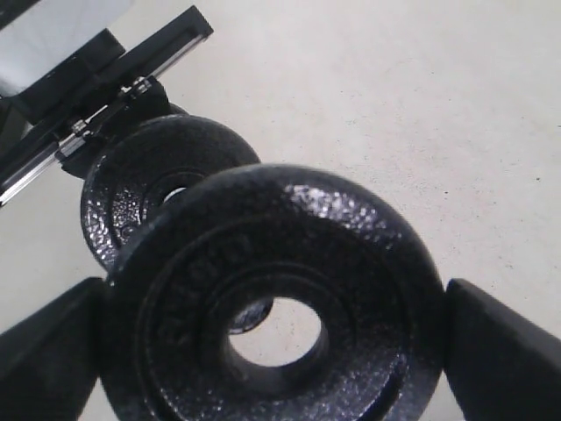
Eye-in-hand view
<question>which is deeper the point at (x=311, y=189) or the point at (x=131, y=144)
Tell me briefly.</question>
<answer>I think the point at (x=131, y=144).</answer>
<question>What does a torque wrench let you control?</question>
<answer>How tightly a fastener is turned</answer>
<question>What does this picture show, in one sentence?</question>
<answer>A wrist or gripper camera view of two black round discs with center holes on a pale surface, with a black and grey mechanical-looking object in the corner.</answer>
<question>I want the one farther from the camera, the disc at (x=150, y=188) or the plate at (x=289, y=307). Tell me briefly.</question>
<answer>The disc is farther.</answer>
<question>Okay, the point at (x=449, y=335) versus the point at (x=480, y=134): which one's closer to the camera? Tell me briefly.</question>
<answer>That would be the point at (x=449, y=335).</answer>
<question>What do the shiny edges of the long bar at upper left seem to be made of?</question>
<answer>They look like metal.</answer>
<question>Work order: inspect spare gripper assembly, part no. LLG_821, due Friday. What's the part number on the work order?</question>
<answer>The part number is LLG_821.</answer>
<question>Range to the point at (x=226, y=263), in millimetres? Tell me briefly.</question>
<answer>Somewhere near 95 millimetres.</answer>
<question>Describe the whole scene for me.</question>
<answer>A glossy black ring-shaped disc fills the lower middle of the view, between two blurry dark gripper fingers. Behind it is another black disc on a pale speckled surface. At the upper left there is a black and light grey object with a long metal-edged bar.</answer>
